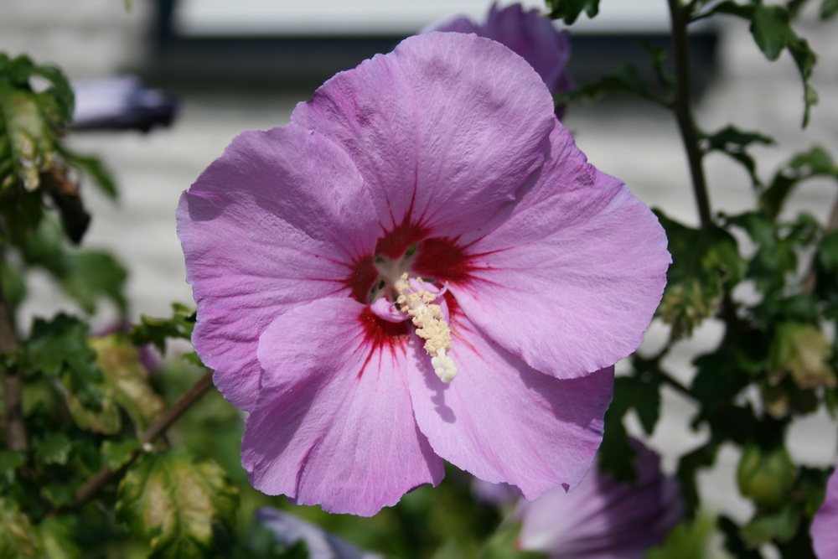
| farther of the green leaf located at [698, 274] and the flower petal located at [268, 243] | the green leaf |
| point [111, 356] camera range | 307 millimetres |
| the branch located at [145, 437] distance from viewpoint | 284 millimetres |
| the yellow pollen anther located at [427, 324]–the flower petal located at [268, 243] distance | 38 millimetres |
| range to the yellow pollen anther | 263 millimetres |
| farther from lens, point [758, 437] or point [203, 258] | point [758, 437] |
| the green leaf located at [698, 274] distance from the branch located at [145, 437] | 127 millimetres |
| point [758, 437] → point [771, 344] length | 28 millimetres |
